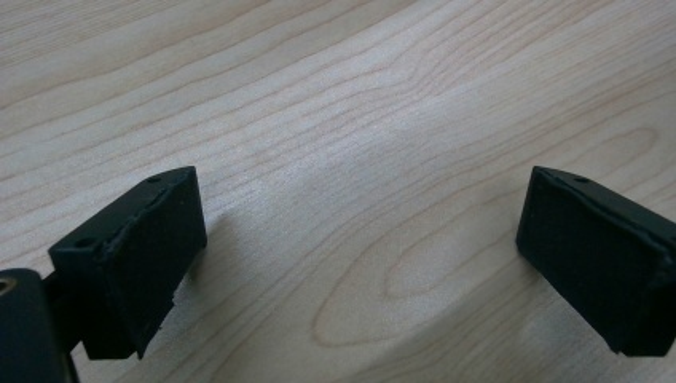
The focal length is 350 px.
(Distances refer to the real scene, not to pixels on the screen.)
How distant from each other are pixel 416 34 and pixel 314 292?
9.8cm

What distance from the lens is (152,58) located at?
11.9 centimetres

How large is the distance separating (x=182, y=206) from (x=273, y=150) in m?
0.037

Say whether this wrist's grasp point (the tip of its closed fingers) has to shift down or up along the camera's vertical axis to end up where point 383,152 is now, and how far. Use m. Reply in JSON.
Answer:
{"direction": "up", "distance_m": 0.018}

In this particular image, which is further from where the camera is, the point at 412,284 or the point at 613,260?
the point at 412,284

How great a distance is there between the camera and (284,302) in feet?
0.292

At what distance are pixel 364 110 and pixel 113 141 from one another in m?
0.078

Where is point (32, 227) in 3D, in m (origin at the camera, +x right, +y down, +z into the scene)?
(-0.084, 0.010, 0.094)

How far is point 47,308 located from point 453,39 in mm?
134

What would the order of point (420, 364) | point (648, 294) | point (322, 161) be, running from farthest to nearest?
1. point (322, 161)
2. point (420, 364)
3. point (648, 294)

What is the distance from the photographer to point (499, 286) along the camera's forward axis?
9.1 cm

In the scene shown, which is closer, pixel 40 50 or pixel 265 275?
pixel 265 275

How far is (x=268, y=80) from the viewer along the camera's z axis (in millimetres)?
116

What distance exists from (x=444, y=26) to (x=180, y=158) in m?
0.104

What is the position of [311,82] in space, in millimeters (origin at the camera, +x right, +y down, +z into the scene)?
(-8, -37, 116)

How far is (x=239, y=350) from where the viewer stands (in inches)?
3.32

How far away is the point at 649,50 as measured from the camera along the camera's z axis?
0.125 meters

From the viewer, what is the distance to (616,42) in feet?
0.414

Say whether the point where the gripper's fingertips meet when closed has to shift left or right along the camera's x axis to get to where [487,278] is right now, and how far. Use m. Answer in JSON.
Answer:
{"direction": "right", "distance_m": 0.030}

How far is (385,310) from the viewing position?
0.291 ft

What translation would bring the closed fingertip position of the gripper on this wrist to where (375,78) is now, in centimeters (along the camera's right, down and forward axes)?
(0.3, -4.5, 0.4)

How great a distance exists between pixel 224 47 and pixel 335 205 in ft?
0.233

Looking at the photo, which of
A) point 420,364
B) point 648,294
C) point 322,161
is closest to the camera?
point 648,294

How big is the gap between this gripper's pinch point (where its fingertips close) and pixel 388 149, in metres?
0.021

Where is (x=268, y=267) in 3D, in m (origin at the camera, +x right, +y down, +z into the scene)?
(-0.018, 0.020, 0.092)

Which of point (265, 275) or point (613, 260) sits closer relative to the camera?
point (613, 260)

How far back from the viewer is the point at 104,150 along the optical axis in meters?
0.104
